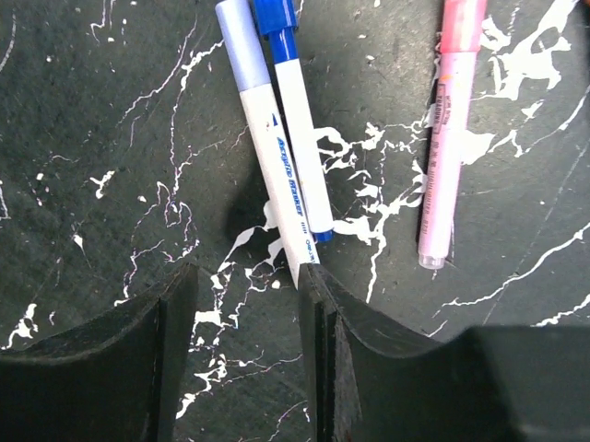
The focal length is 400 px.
Input: how far in front of the tool tip is the pink pen, along the approach
(Unit: cm) Tell me briefly.
Output: Around 4.6 centimeters forward.
Input: Exercise: find the lateral displacement from the fingertips to the pink pen. (Unit: cm) Tell me briefly.
Output: It's 7.0 centimeters to the right.
Input: How far is the blue cap at column 240, row 34 from my fingertips? (Unit: cm) Tell me briefly.
Output: I estimate 8.5 centimeters.
